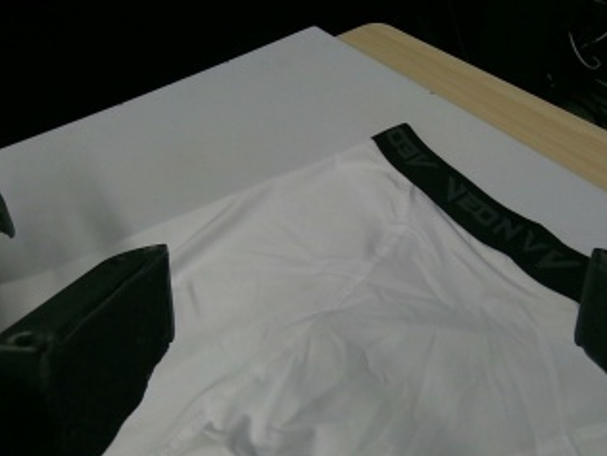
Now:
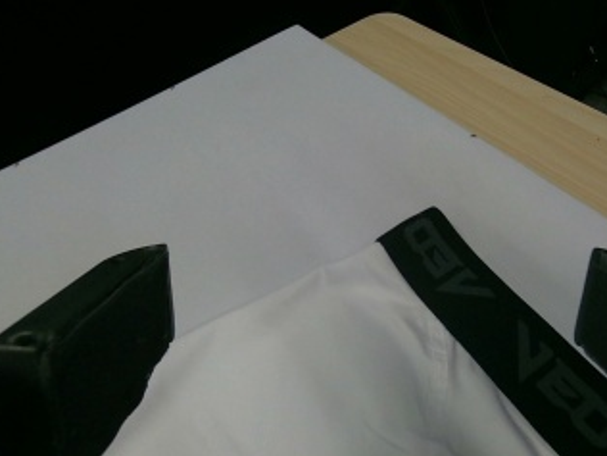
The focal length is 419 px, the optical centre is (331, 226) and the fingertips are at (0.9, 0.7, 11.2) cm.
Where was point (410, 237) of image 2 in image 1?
[390, 137]
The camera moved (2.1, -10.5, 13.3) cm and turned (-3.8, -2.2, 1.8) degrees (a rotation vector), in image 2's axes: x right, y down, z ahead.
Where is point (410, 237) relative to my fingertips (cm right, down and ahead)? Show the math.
In image 1: (390, 137)
Lens distortion: small
Corrected for the turn = (390, 137) rotated by (3.8, 2.2, -1.8) degrees = (404, 105)
Parallax in y = 105 - 237 = -132 px
Pixels from centre = 105 - 226 = -121 px
Depth = (focal length * move down - pixels from centre * move ahead) / parallax = (419 * (-10.5) - (-121) * 13.3) / (-132) = (-4399.5 - (-1609.3)) / (-132) = -2790.2 / (-132) = 21.1 cm
Right of the camera = (x - centre x) * depth / focal length = (410 - 331) * 21.1 / 419 = 4.0 cm
Down from the camera = (y - centre y) * depth / focal length = (237 - 226) * 21.1 / 419 = 0.6 cm
From the fingertips = (right, down, depth) - fingertips = (4.0, 0.6, 21.1) - (0.9, 0.7, 11.2) = (3.1, -0.1, 9.9) cm
Between the fingers? no
